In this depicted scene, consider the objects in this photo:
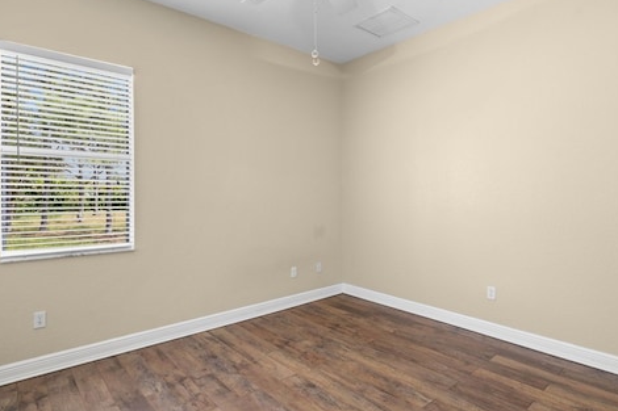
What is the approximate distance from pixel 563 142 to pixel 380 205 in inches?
73.5

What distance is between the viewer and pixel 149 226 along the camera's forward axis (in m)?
3.11

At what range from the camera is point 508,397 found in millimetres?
2479

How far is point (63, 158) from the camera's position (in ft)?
8.65

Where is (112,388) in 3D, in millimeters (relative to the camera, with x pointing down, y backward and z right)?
(1256, -2444, -1360)

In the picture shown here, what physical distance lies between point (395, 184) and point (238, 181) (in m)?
1.79

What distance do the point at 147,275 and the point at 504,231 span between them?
3225 mm

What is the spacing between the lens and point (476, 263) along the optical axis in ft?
11.8

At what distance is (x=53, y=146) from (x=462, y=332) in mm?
3860

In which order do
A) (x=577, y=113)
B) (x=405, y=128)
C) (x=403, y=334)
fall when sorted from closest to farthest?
(x=577, y=113)
(x=403, y=334)
(x=405, y=128)

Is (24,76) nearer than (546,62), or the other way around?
(24,76)

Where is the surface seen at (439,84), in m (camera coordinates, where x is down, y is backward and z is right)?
(-1.25, -3.78, 1.34)

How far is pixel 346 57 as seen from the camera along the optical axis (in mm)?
4507

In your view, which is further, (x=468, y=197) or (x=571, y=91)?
(x=468, y=197)

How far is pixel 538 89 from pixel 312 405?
3059 mm

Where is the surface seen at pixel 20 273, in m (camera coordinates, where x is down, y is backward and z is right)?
(0.49, -2.49, -2.08)

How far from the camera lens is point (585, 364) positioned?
9.70ft

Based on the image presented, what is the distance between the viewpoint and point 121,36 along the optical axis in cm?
289

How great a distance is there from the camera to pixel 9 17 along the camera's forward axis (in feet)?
7.84

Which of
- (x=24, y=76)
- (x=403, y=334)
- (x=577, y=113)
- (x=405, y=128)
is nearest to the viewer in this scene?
(x=24, y=76)

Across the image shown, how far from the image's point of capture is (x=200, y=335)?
336cm

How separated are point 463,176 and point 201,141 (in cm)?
259
